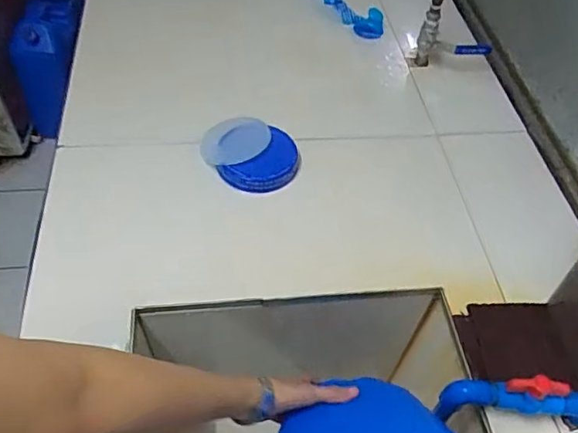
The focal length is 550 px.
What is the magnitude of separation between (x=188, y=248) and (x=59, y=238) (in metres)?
0.187

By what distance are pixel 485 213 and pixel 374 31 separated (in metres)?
0.467

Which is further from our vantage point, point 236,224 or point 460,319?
point 236,224

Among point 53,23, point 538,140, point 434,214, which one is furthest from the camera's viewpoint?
point 53,23

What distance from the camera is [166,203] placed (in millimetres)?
823

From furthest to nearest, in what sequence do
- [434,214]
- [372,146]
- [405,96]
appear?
[405,96] → [372,146] → [434,214]

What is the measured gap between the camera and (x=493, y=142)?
0.917 m

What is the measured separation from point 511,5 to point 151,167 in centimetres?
100.1

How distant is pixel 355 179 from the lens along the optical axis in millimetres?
812

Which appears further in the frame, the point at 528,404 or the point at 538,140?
the point at 538,140

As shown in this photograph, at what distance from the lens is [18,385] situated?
34.4cm

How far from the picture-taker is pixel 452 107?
1.000m

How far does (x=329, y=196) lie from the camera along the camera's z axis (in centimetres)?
80.3

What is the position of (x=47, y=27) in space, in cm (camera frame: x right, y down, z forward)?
(-78.8, -61.8, 180.8)

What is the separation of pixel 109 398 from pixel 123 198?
0.470 metres

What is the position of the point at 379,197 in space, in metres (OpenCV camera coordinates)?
(0.131, -0.027, 0.799)

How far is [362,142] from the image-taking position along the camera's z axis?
868 millimetres

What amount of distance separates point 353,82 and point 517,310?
591mm

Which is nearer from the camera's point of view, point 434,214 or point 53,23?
point 434,214

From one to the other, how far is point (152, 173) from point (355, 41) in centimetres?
51.7

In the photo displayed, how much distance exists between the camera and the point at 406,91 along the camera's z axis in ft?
3.458

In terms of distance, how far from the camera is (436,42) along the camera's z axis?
1.009 meters

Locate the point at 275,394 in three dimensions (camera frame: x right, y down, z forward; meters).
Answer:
(-0.014, 0.191, 0.586)
